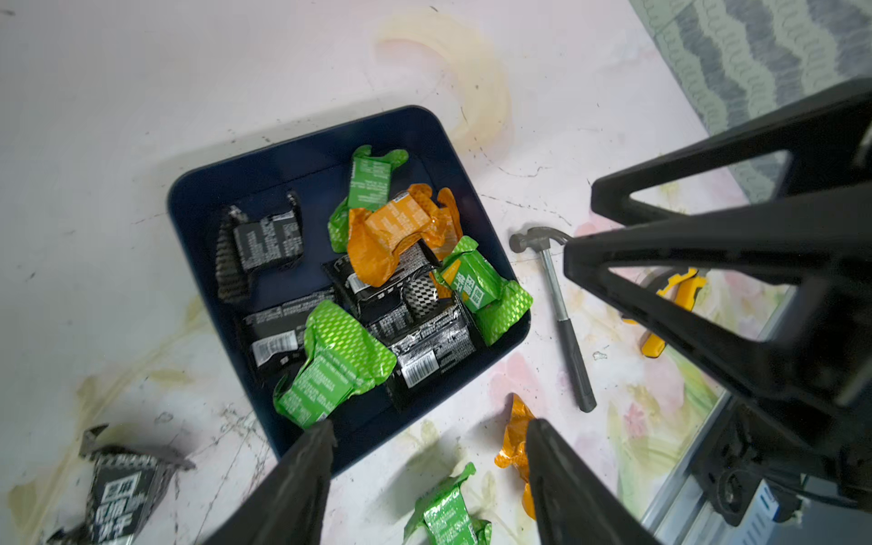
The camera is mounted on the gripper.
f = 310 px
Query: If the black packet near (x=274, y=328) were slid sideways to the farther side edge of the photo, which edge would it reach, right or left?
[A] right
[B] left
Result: [A]
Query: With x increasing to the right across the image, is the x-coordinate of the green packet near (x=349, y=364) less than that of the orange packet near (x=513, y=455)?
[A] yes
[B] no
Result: [A]
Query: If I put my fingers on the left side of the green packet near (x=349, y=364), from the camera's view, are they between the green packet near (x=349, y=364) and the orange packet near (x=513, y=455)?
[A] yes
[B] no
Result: [B]
